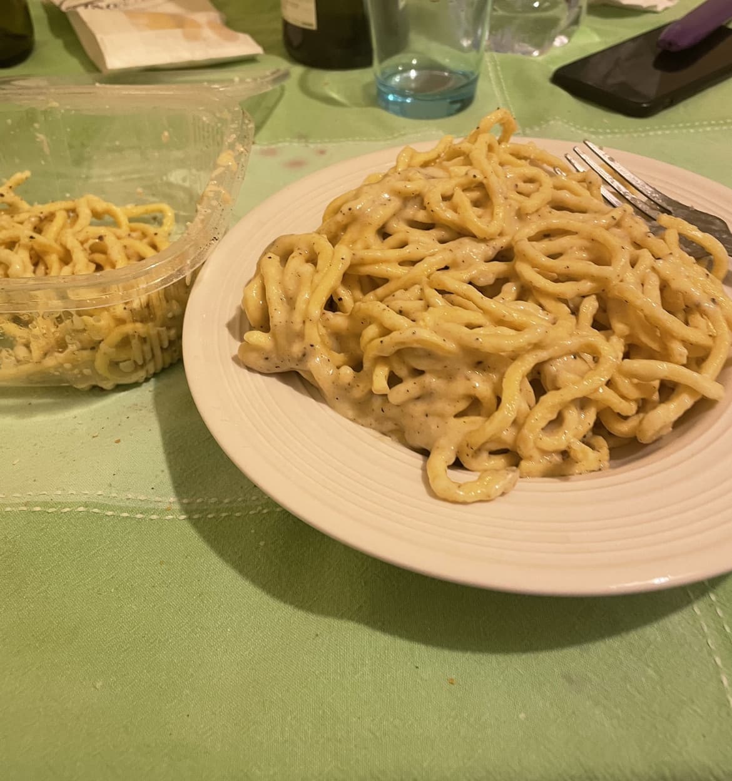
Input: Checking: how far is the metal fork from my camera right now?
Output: 44.4 centimetres.
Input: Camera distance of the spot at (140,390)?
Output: 44.0 centimetres.
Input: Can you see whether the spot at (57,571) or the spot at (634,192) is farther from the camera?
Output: The spot at (634,192).
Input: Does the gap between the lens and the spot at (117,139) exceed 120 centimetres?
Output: No.
